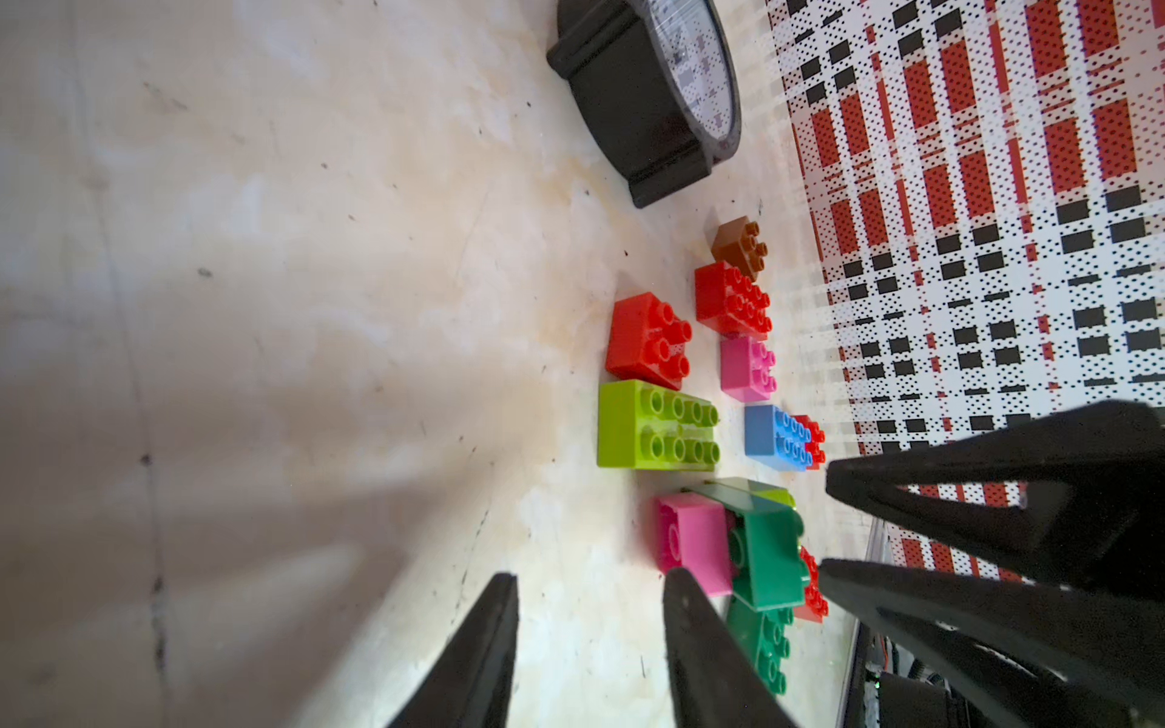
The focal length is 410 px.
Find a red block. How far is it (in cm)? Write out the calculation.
Location: (649, 335)
Endpoints: (610, 333), (684, 344)
Size in pixels = sqrt((684 - 610)^2 + (344 - 333)^2) = 75 px
True size ≈ 3.4 cm
Depth = focal length * true size / size in pixels = 410 * 3.4 / 75 = 18.6 cm
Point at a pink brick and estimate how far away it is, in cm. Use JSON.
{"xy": [746, 360], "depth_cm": 25.2}
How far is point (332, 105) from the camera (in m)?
0.105
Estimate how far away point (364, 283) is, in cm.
10.5
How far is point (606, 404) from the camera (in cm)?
16.5
